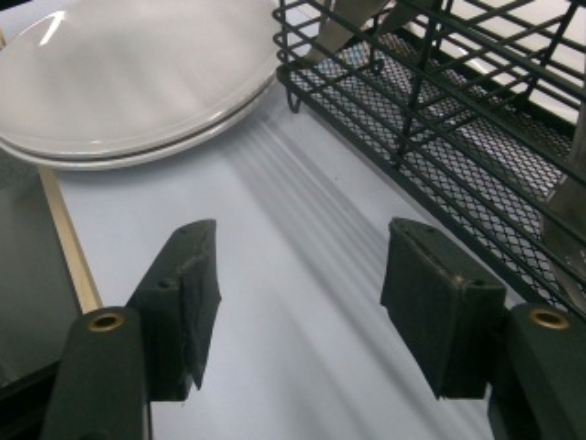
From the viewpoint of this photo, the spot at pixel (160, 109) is 23.7 cm away.
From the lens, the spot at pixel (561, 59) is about 24.6 cm away.
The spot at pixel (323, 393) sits 14.6 cm from the camera.
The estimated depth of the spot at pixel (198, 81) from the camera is 25.0 cm.
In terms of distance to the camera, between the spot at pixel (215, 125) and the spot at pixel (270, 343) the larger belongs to the spot at pixel (215, 125).
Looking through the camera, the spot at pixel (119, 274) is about 17.9 cm away.
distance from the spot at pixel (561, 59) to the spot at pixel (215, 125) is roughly 20.9 cm
